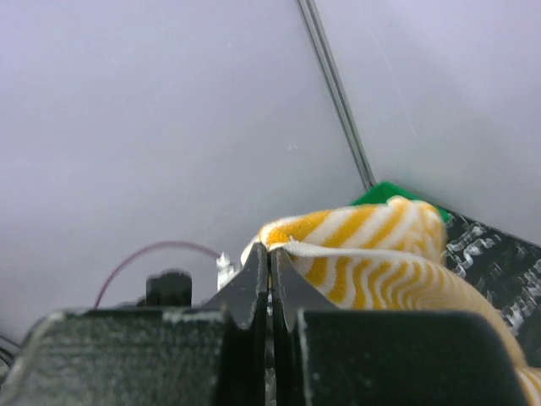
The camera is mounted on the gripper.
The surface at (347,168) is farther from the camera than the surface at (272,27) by 25.5 centimeters.
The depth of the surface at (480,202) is 76.1 centimeters.
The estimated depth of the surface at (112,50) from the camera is 66.9 centimeters.
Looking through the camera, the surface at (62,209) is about 73.4 centimeters away.
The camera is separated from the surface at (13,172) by 67.4 centimeters.
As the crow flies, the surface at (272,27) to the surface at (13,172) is 65.1 centimeters.
